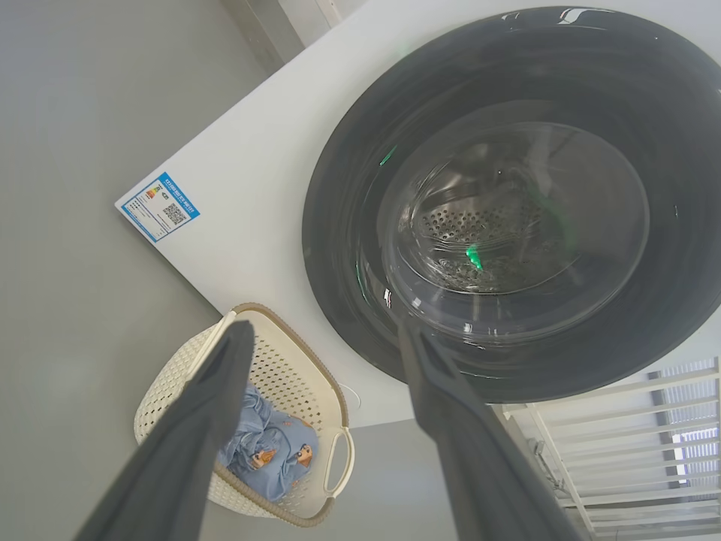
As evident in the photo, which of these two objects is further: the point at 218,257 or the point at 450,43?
the point at 218,257

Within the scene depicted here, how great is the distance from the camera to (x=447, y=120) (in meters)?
0.359

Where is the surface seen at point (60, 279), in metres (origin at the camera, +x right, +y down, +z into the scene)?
(-0.358, 0.012, 0.411)

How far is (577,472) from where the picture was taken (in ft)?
6.230

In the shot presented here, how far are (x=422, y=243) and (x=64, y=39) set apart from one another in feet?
2.076

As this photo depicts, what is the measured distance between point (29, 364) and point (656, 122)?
0.653m

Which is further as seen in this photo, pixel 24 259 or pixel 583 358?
pixel 583 358

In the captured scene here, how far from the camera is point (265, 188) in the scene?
1.425ft

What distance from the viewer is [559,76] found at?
0.319 meters

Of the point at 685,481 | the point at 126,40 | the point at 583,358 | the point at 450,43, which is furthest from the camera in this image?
the point at 685,481

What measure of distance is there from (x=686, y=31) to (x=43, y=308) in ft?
2.211

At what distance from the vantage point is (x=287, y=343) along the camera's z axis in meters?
0.570

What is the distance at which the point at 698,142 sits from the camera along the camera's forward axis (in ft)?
1.086

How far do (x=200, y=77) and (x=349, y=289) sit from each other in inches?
25.31

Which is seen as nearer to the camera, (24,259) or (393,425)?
(24,259)

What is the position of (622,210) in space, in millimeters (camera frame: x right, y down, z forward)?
(287, -66, 415)

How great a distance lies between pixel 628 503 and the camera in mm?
1981

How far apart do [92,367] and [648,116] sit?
63.0 cm

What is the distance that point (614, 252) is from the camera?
1.466 ft

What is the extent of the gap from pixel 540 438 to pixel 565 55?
1.926 meters

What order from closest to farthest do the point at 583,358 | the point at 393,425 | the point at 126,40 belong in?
the point at 583,358 → the point at 126,40 → the point at 393,425

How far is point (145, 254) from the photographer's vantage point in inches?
20.68

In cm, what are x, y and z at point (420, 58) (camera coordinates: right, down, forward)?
(5.2, -18.2, 31.5)
